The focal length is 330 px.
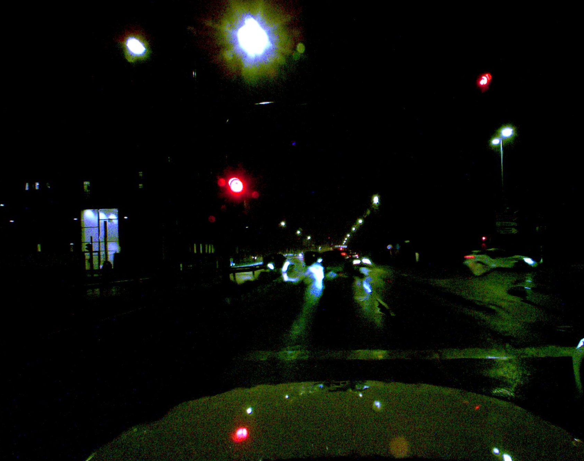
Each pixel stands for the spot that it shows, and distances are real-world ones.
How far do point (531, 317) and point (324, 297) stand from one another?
6272 mm

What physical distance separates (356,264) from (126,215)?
34.8 metres

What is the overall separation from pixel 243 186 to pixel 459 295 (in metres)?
7.98

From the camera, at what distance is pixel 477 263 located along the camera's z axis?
21714mm

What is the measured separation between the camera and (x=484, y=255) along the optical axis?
21532 millimetres

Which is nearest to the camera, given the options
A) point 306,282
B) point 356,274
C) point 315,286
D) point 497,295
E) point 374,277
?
point 497,295

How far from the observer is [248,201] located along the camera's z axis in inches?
363

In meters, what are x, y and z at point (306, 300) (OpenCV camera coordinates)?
(0.54, 2.35, 11.19)

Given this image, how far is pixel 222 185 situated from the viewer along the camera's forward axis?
9239mm

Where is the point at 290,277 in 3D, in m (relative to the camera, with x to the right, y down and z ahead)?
(0.03, 2.54, 17.96)

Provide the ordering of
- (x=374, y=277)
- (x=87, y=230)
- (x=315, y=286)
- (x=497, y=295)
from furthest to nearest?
(x=87, y=230), (x=374, y=277), (x=315, y=286), (x=497, y=295)

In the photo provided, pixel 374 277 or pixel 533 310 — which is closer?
pixel 533 310

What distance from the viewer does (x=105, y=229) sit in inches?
1220

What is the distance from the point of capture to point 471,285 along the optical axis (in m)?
14.0

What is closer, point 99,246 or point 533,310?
point 533,310

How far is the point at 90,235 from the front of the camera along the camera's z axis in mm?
30353

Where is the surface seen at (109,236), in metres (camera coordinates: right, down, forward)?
(-15.33, 0.62, 30.97)

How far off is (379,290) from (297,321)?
6.80 meters

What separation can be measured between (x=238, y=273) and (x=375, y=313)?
11.0m

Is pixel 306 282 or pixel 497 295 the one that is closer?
pixel 497 295

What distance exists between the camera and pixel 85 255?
115 feet

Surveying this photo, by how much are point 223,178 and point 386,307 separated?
5.64 meters

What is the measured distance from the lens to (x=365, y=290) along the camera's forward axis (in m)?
13.3
